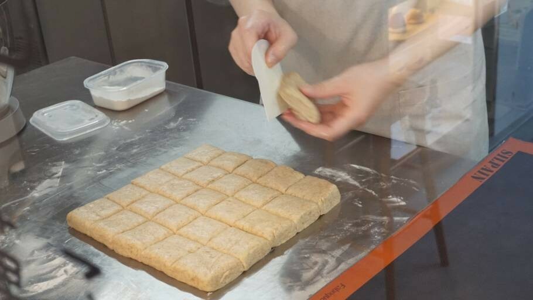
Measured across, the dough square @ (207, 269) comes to 0.06 m.
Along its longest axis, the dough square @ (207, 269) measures 0.09 m.
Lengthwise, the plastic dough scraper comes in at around 0.11 m.
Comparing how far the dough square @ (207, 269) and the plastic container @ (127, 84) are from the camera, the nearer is the dough square.
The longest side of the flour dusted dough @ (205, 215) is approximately 0.37 m.
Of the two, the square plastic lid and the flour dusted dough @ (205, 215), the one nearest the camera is the flour dusted dough.
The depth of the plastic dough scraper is 1.35 m.
